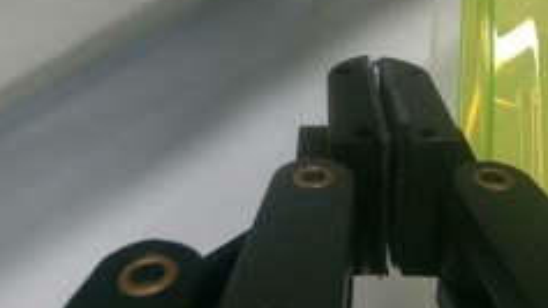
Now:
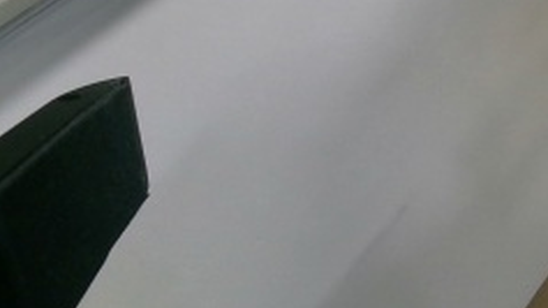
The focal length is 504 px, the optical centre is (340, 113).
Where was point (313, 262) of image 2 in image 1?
out of view
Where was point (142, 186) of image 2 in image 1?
on the gripper
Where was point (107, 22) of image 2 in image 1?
[163, 146]
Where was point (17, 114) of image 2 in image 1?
out of view
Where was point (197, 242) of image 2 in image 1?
out of view
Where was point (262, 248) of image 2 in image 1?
out of view
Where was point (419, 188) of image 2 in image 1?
out of view
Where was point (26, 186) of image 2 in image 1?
on the gripper
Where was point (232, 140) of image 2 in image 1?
out of view
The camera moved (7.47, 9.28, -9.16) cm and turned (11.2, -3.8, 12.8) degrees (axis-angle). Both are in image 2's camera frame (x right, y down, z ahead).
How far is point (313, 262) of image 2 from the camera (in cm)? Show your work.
Match in image 1: out of view, so can't triangulate
Depth by eye: about 15.7 cm
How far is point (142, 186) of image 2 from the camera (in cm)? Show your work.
Match in image 1: it moves with the camera, so can't triangulate
Depth by eye: about 9.4 cm
